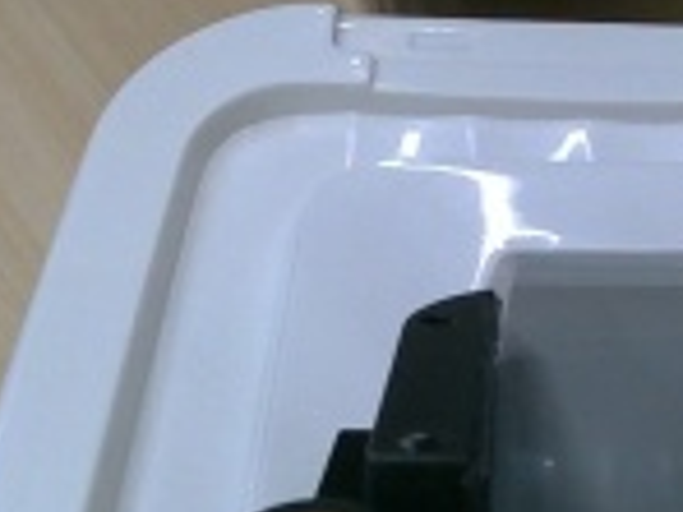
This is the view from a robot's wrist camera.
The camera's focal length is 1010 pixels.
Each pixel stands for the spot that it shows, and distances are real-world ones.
dist the point at x=219, y=99 to the point at x=523, y=159 - 5.3 cm
proximity winner the point at x=473, y=431 vs the point at x=251, y=149 - the point at x=473, y=431
the point at x=219, y=99 depth (from camera) - 17.7 cm
sensor-to-point at x=523, y=159 distance - 16.6 cm
measured distance the point at x=136, y=200 to the point at x=251, y=149 - 2.3 cm
the point at x=463, y=242 distance from lens - 15.5 cm
depth to the point at x=214, y=219 - 16.6 cm
